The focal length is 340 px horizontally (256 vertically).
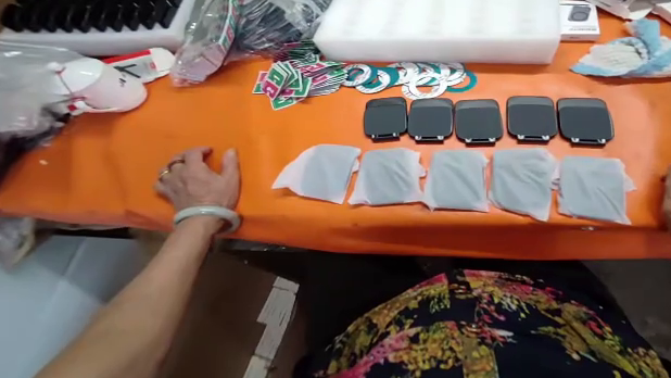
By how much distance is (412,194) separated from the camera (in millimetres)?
399

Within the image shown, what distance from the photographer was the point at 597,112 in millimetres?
352

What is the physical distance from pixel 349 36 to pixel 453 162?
0.961 feet

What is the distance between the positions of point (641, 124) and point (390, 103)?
31.6cm

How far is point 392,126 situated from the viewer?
0.441 metres

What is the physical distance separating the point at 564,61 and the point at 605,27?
0.097m

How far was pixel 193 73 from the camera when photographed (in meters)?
0.568

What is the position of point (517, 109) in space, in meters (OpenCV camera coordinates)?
(0.232, -0.129, 0.391)

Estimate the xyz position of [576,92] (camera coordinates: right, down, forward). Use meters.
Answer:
(0.311, -0.157, 0.371)

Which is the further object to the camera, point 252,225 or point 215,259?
point 215,259

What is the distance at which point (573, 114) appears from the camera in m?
0.362

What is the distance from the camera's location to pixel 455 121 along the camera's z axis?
16.22 inches

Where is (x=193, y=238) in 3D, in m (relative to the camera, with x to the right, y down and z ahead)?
(-0.139, 0.060, 0.423)

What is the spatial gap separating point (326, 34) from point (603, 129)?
0.417 meters

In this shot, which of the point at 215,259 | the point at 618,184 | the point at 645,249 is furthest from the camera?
the point at 215,259

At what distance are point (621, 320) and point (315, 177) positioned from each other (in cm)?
39.9

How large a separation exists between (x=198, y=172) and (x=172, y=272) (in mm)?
156

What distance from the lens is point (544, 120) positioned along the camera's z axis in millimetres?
373

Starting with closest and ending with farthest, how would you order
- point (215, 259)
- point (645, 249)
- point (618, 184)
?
point (618, 184)
point (645, 249)
point (215, 259)

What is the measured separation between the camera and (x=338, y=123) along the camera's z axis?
0.473 metres

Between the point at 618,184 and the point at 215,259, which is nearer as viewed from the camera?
the point at 618,184

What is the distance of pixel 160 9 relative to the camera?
57.8 cm

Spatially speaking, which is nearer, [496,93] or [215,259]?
[496,93]
